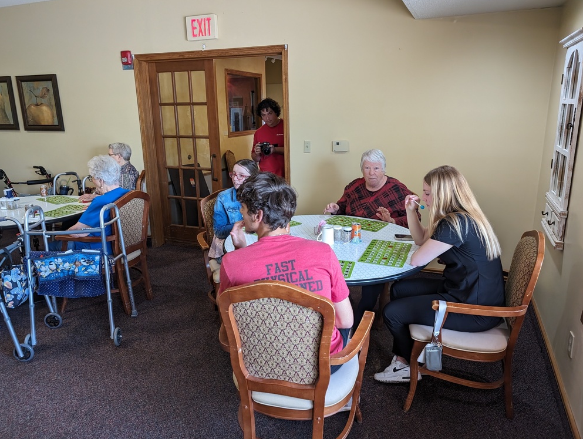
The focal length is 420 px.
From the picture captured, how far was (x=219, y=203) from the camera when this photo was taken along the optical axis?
266 cm

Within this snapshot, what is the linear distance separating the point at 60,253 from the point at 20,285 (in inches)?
12.9

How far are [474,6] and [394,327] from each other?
90.3 inches

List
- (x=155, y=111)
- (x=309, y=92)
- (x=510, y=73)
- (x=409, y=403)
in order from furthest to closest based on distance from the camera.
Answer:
(x=155, y=111) > (x=309, y=92) > (x=510, y=73) > (x=409, y=403)

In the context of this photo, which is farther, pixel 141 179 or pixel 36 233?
pixel 141 179

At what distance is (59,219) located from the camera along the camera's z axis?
9.95 feet

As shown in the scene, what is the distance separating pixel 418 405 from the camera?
2070mm

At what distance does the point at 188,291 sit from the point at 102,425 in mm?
1484

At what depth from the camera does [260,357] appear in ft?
4.67

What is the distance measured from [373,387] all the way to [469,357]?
1.89 ft

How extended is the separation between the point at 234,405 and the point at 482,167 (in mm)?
2603

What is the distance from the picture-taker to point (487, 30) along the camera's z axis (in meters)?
3.13

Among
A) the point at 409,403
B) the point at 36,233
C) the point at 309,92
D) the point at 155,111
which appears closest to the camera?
the point at 409,403

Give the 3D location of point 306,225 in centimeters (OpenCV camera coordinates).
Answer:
(10, 4, 278)

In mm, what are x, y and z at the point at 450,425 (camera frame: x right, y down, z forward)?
(741, 963, 1943)

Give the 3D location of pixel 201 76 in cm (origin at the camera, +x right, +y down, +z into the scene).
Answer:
(-91, -143, 420)

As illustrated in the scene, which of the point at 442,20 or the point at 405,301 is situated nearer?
the point at 405,301

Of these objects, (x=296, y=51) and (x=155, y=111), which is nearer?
(x=296, y=51)

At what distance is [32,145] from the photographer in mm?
5055

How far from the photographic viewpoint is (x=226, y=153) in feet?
16.7

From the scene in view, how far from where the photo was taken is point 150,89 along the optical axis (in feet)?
14.5

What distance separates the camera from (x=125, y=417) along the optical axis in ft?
6.69

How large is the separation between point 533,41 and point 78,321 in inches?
152
